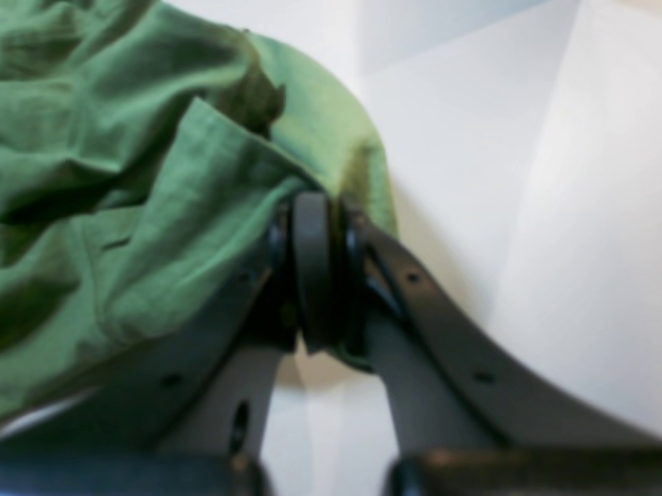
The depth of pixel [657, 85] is 27.4 centimeters.
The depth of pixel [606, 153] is 25.2 centimeters.
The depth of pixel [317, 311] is 9.5 centimeters.
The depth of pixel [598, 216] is 23.8 centimeters.
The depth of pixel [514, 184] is 23.7 centimeters.
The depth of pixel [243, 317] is 7.3 centimeters.
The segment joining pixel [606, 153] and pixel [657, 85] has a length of 8.2 centimeters.
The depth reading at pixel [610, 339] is 21.8 centimeters.
